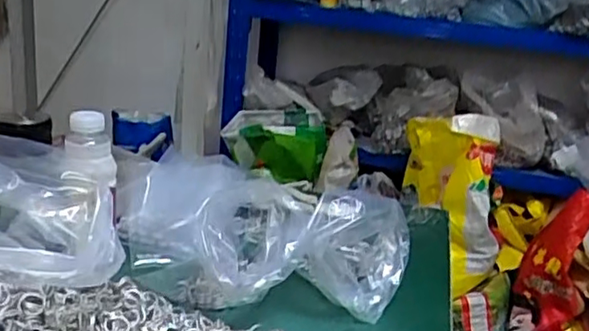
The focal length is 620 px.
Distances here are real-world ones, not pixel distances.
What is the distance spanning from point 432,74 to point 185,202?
1.259 meters

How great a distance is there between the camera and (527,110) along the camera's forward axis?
1.963 meters

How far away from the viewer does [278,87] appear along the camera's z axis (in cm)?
220.6

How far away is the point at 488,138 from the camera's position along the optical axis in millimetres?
1771

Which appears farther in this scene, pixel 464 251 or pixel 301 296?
pixel 464 251

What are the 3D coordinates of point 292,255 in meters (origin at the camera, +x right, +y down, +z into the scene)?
(-0.002, 0.101, 0.699)

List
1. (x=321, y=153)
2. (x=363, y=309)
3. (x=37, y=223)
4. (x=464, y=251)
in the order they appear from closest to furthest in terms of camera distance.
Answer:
(x=37, y=223) < (x=363, y=309) < (x=464, y=251) < (x=321, y=153)

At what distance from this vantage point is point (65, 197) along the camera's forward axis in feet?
1.884

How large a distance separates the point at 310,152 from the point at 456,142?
0.453 metres

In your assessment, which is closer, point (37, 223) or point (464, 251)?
point (37, 223)

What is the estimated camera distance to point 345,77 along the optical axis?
2099mm

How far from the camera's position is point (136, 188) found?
924 mm

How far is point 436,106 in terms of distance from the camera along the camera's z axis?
1.966 meters

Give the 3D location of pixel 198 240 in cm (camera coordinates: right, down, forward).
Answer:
(-10.5, 8.2, 67.8)

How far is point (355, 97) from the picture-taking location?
2.119m

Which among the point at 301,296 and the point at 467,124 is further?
the point at 467,124

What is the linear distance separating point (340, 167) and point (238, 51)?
0.524 metres

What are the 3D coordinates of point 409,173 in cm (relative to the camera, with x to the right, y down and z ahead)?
(34.3, 2.5, 185.0)

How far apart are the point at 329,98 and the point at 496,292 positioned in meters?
0.823

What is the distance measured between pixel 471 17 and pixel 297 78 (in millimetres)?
604

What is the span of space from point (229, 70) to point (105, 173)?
4.095ft

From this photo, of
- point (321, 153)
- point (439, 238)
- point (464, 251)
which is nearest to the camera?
point (439, 238)

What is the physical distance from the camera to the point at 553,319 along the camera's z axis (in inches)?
72.49
